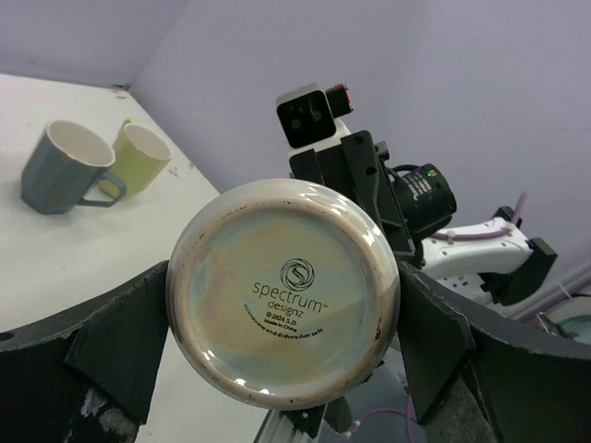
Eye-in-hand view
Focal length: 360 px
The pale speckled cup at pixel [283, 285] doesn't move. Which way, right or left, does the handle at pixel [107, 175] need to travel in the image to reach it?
right
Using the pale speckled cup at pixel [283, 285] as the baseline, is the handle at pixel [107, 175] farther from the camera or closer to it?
farther
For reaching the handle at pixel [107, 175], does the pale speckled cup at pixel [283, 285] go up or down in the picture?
up
